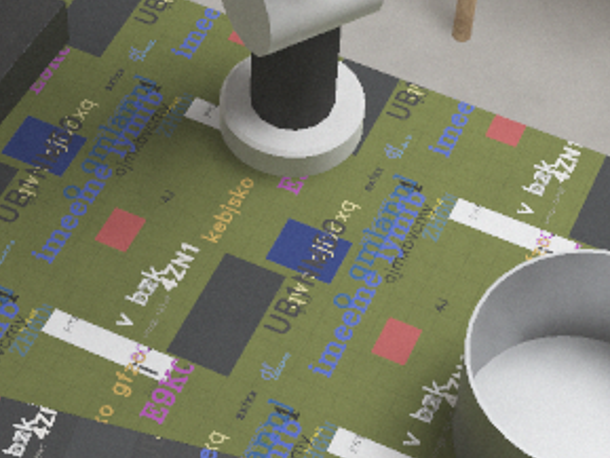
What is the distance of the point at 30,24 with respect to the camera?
162.9cm

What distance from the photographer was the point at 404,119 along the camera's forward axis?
1.649 m

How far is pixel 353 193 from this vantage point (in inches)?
62.92

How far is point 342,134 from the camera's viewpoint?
5.220 ft

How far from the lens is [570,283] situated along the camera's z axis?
1459 millimetres

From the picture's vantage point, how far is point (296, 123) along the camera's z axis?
5.195 ft

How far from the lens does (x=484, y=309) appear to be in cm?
140.9
